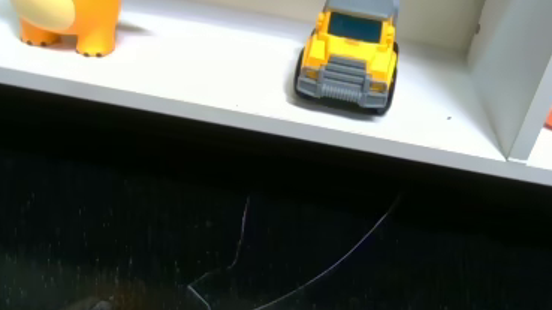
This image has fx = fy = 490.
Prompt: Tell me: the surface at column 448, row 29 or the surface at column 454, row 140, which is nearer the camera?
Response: the surface at column 454, row 140

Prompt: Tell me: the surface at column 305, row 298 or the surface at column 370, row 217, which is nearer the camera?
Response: the surface at column 305, row 298

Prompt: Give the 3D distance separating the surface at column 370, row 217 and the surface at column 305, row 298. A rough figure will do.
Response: ~11cm

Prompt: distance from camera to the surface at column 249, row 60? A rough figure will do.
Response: ~36cm

